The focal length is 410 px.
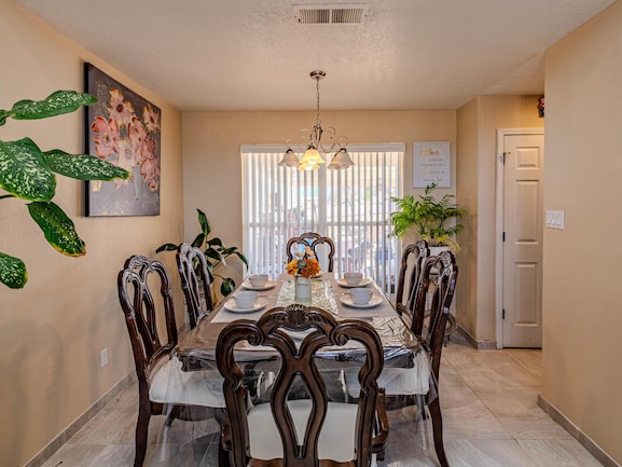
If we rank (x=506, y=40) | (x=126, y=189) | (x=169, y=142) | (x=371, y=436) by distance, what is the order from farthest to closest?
(x=169, y=142)
(x=126, y=189)
(x=506, y=40)
(x=371, y=436)

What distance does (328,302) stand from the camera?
8.23 feet

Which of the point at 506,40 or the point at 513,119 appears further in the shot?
the point at 513,119

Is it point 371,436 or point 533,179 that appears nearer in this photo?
point 371,436

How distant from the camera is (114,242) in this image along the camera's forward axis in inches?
124

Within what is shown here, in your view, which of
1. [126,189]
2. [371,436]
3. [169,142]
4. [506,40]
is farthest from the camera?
[169,142]

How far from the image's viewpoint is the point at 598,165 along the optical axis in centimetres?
225

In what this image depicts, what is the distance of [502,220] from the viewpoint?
390 centimetres

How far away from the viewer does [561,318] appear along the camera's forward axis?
2.63 m

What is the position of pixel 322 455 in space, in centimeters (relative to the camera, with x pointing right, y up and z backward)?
(5, -84, -155)

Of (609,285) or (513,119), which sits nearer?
(609,285)

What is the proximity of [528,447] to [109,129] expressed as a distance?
3449mm

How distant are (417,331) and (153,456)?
169 centimetres

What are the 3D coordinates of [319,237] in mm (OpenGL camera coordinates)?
(85, -41, -3915)

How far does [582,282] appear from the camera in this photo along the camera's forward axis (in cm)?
239

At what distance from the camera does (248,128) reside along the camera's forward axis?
4.58 metres

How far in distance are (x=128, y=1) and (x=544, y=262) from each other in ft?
9.82

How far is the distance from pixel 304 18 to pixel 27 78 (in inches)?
60.0

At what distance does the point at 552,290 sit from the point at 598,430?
86 centimetres

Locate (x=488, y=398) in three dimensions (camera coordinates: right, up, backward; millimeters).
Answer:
(1305, -1208, -2968)

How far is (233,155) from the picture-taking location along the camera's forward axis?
4609 mm

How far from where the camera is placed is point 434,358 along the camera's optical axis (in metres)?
2.19

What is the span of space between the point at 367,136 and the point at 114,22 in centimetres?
280
